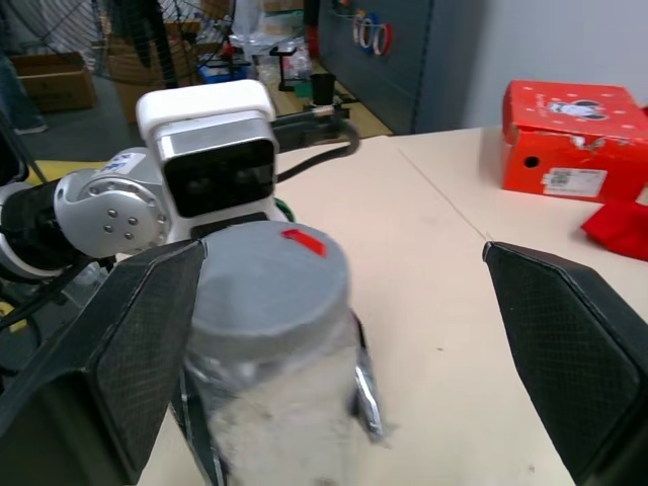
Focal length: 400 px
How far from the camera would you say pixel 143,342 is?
Somewhere near 6.5 cm.
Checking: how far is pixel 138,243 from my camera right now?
24.1 cm from the camera.
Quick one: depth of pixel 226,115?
It's roughly 14.1 cm from the lens.
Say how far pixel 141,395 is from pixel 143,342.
Roughly 0.8 cm.
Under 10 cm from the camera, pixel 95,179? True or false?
False.
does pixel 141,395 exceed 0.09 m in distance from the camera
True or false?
False.
